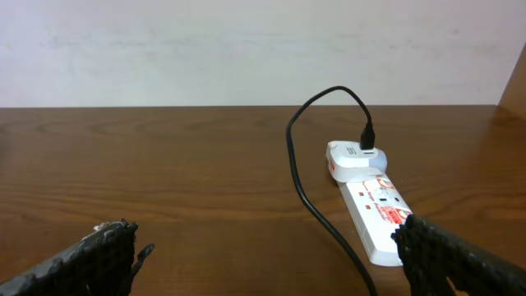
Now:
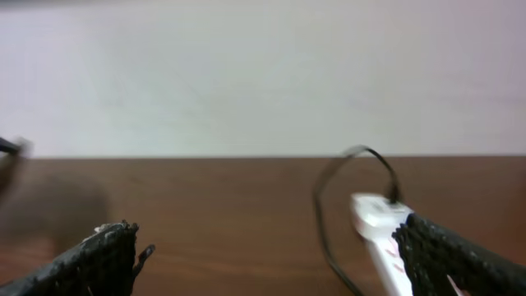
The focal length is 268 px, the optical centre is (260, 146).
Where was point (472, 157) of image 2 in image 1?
[443, 106]
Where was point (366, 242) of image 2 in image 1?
[339, 184]
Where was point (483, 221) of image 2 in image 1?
[449, 164]
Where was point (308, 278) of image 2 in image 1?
[282, 219]
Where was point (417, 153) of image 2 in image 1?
[391, 103]
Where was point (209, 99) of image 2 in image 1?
[177, 41]
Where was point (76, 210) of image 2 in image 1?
[32, 163]
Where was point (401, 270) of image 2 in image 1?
[372, 209]
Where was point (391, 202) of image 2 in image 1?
[364, 144]
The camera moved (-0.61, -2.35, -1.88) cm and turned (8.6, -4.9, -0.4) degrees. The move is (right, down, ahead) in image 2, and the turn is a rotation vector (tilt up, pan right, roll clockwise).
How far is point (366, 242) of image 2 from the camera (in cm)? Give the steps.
Match in image 1: (339, 184)
Lens distortion: small
Without the rotation = (339, 184) rotated by (-8.6, 4.9, 0.4) degrees = (367, 229)
Disparity in y = 229 - 242 = -13 px
Pixels from centre = 229 - 146 = 83 px
Depth = (focal length * move down - pixels from centre * move ahead) / disparity = (268 * (-2.35) - 83 * (-1.88)) / (-13) = (-629.8 - (-156.04)) / (-13) = -473.76 / (-13) = 36.4 cm
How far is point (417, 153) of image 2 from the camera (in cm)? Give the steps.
Match in image 1: (391, 103)
Lens distortion: small
Without the rotation = (391, 103) rotated by (-8.6, 4.9, 0.4) degrees = (419, 144)
Disparity in y = 144 - 153 = -9 px, too small to triangulate
Estimated depth: about 62.4 cm
